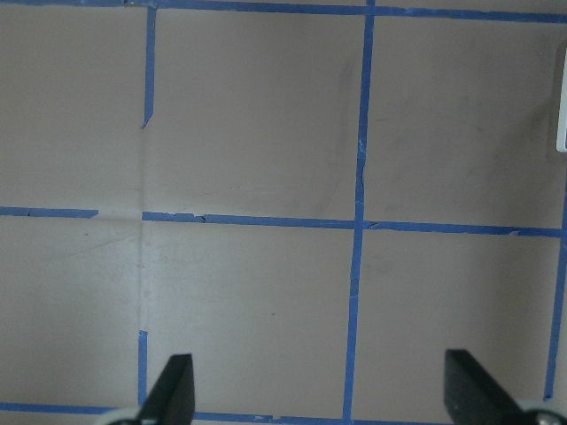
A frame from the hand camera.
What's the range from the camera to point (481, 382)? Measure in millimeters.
roughly 120 mm
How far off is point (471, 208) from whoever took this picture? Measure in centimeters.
roughly 47.1 cm
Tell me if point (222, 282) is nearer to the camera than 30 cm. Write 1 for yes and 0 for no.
0
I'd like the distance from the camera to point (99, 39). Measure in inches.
roughly 18.1 in
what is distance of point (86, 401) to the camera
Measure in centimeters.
roughly 49.4 cm
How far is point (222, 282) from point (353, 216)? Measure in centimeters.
roughly 17.0 cm
